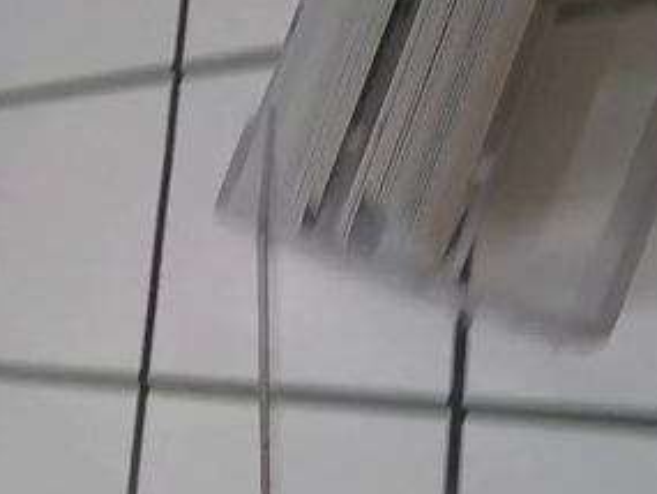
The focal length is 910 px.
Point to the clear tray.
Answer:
(642, 162)

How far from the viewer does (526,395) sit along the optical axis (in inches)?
8.66

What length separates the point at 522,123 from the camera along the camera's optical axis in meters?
0.23

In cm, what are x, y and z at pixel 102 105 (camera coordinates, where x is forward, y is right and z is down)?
(30.5, -7.7, -4.8)

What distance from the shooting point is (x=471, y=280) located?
0.761ft

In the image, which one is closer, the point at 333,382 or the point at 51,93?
the point at 333,382

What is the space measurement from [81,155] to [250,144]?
7.0cm

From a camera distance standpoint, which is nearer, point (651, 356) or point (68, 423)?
point (651, 356)

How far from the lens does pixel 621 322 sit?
21.3cm

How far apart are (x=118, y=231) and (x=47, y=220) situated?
3.4 centimetres

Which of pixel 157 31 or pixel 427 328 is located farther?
pixel 157 31

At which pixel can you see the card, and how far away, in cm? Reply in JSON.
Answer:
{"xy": [476, 24], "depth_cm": 18.4}

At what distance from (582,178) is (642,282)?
0.095ft

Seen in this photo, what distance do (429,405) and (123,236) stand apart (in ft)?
0.38

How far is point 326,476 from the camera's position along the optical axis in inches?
9.42

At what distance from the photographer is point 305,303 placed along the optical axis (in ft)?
0.83

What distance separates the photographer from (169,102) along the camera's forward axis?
0.956 ft

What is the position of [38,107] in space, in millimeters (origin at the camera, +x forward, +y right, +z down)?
(321, -104, -50)

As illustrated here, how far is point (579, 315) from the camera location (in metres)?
0.22
